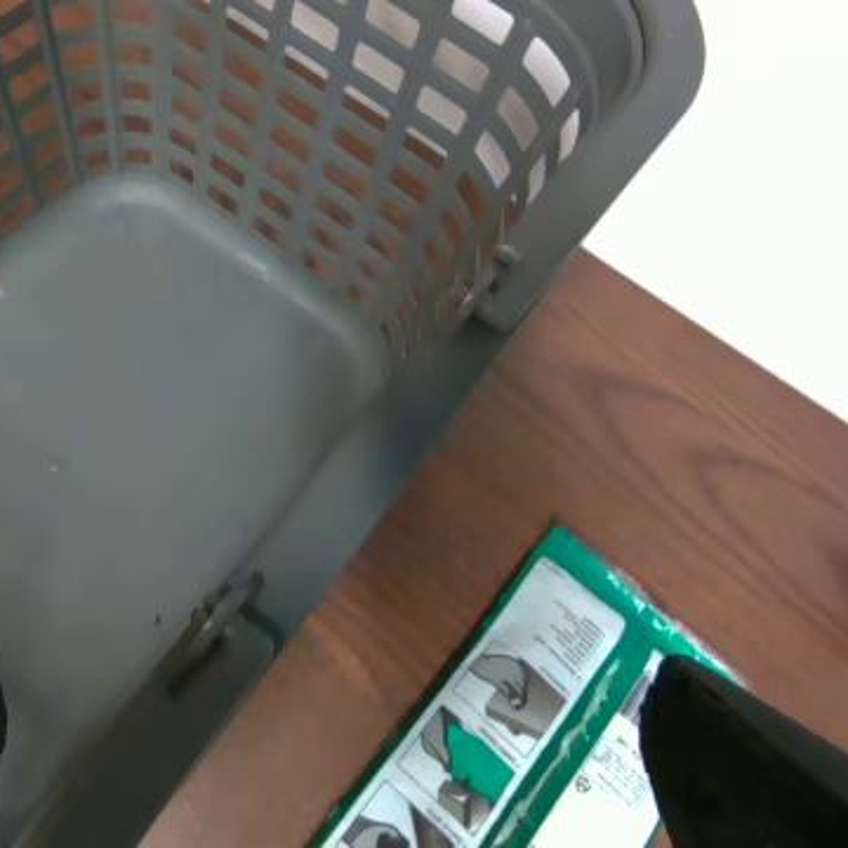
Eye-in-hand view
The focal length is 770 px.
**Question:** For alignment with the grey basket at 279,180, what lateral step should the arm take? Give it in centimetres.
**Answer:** Looks like 2.9 cm to the left.

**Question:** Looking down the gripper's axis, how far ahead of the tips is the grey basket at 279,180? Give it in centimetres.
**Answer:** Looks like 38.2 cm.

